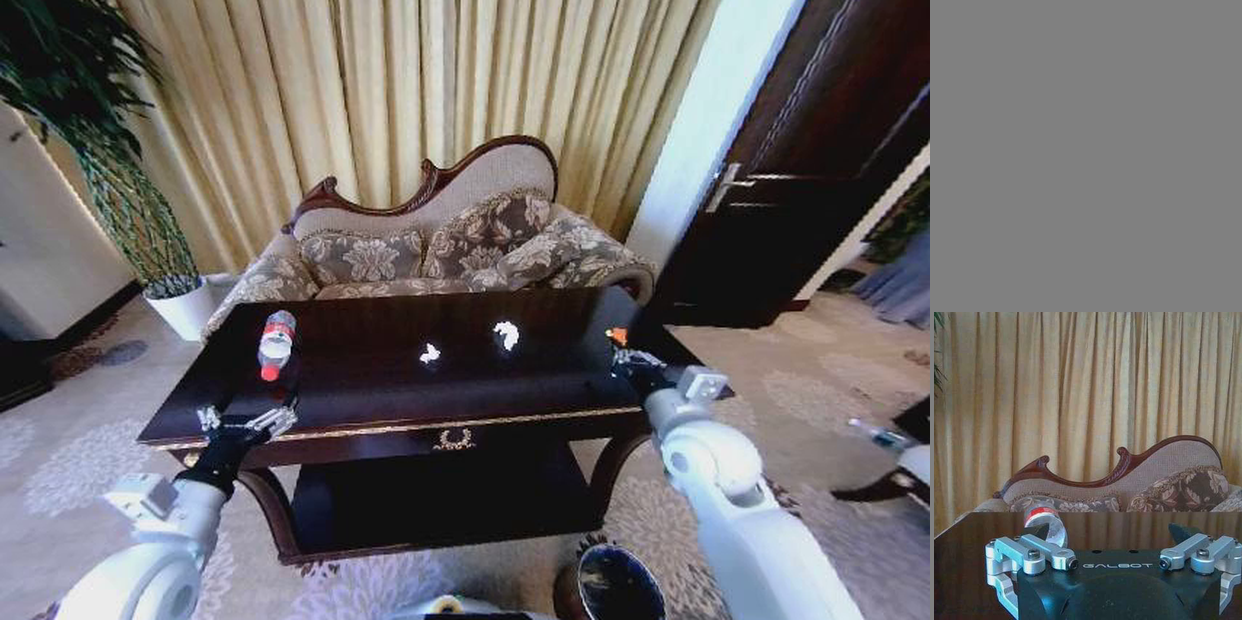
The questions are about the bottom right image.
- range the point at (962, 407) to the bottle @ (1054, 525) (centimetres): 215
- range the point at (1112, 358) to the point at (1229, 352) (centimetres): 119
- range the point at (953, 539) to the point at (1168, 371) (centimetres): 242
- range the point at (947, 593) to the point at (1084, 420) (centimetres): 209
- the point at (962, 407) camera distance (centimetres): 219
